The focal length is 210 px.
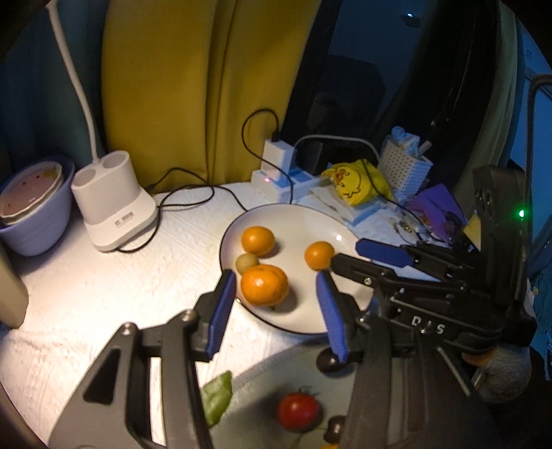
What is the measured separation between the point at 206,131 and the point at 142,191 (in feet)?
0.41

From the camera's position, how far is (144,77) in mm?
165

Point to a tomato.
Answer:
(298,411)

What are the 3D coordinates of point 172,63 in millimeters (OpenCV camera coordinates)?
(-114, -179, 165)

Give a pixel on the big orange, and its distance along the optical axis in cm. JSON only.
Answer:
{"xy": [264, 285], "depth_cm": 17.2}

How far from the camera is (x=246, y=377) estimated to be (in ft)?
0.46

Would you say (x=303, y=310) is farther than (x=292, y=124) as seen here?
No

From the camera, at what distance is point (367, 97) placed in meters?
0.46

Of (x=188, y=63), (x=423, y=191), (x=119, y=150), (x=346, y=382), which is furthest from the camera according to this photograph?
(x=423, y=191)

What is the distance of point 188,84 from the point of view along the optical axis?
194 mm

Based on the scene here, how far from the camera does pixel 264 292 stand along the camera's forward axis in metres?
0.17

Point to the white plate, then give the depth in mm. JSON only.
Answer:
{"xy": [305, 227], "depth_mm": 287}

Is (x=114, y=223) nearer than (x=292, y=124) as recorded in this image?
Yes

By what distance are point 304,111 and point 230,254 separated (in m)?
0.32

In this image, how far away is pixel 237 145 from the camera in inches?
12.16

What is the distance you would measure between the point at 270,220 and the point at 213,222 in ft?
0.26

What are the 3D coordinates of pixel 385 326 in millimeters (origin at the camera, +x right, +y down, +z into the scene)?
(41, 39, 64)

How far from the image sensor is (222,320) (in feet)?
0.27

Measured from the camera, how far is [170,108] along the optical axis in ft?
0.70

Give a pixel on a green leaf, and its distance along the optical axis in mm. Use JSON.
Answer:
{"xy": [216, 397], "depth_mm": 121}

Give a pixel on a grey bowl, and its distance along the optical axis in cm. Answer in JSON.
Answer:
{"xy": [262, 373], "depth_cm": 14.7}

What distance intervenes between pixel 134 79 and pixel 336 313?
11.37 inches
